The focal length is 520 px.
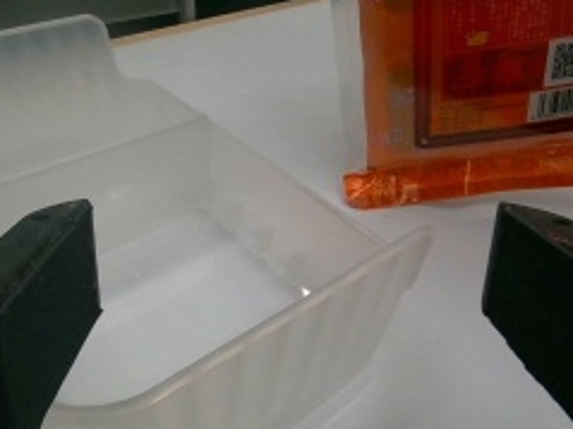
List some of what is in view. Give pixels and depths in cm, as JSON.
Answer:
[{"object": "container", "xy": [130, 238], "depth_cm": 27.9}, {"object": "pouch", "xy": [521, 46], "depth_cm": 27.5}]

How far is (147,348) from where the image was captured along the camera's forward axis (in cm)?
22.9

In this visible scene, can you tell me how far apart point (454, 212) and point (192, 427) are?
0.233 meters

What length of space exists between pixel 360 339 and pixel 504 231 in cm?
11.0

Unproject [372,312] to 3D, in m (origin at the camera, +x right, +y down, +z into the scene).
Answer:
(0.030, 0.034, 0.185)

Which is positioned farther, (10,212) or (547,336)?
(10,212)

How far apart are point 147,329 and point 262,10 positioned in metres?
0.469

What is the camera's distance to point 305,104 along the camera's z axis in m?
0.421

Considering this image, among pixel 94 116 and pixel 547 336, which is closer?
pixel 547 336

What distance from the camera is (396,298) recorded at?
193 mm

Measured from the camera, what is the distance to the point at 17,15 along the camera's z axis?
153.7 centimetres

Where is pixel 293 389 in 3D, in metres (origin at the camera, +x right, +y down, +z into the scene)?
(0.002, 0.060, 0.179)

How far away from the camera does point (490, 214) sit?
1.075 ft

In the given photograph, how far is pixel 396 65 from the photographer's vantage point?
27.9 cm

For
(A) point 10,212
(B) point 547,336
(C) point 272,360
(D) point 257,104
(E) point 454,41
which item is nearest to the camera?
(B) point 547,336

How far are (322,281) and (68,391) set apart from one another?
12.1 cm

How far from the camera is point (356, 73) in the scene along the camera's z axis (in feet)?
0.936

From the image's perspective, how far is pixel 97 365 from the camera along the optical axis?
22.1 cm
